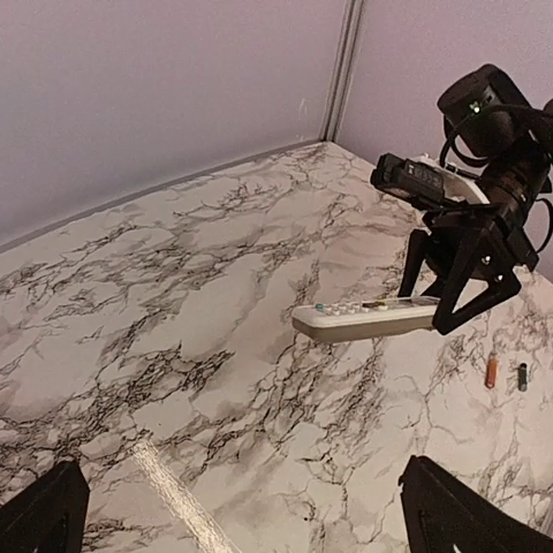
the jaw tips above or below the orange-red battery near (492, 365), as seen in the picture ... below
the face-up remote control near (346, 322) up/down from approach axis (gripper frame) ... down by 3.5 centimetres
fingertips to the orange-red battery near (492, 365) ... 45.0 centimetres
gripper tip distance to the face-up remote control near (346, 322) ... 16.8 centimetres
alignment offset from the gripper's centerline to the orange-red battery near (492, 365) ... right by 31.4 centimetres; down by 17.3 centimetres
